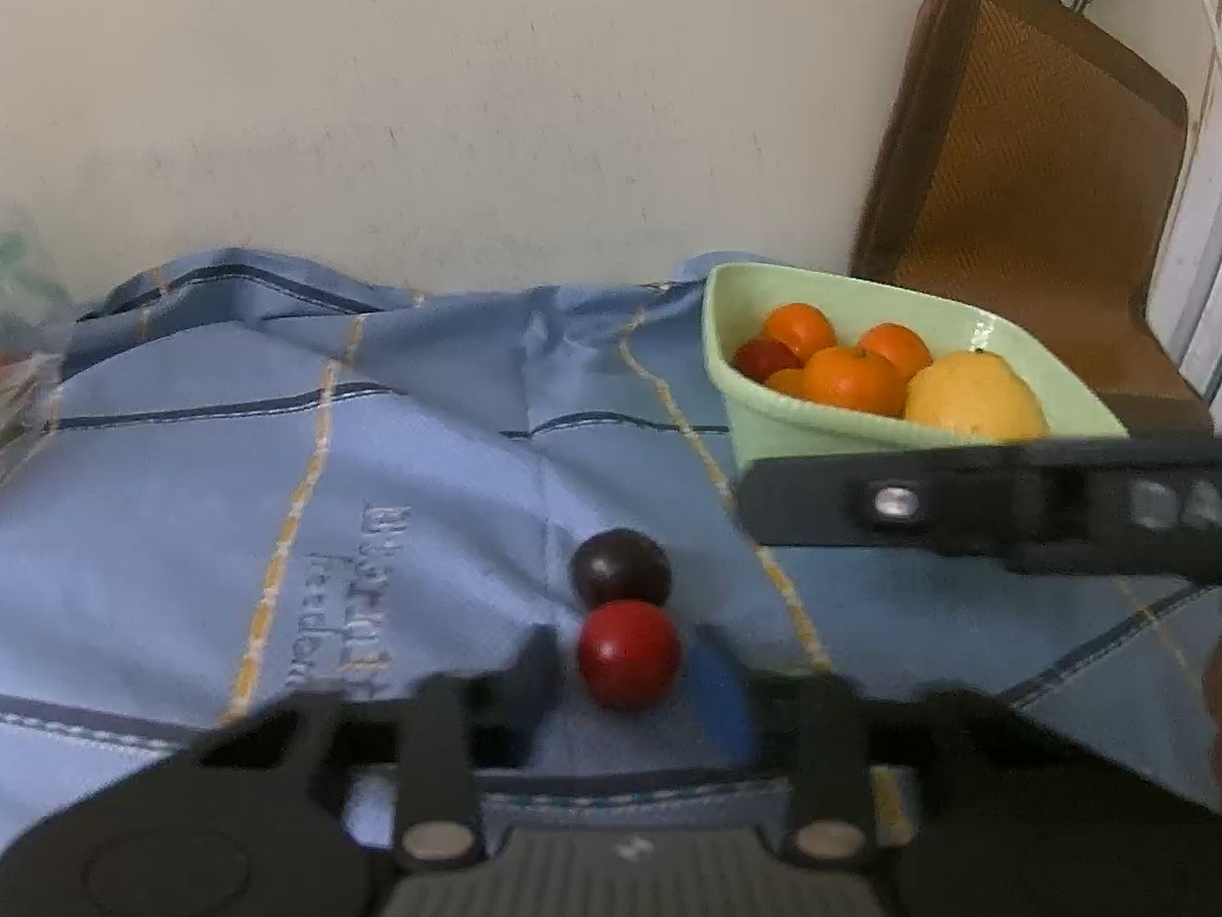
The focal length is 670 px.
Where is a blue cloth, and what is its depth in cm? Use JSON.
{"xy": [396, 460], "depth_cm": 22.6}
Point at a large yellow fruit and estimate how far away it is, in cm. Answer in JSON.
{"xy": [975, 396], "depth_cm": 20.7}
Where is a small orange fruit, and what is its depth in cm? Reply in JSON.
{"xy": [842, 375], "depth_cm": 21.7}
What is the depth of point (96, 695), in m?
0.126
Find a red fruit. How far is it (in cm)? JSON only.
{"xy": [629, 649], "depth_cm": 15.1}
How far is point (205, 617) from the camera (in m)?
0.158
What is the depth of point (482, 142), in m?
0.294
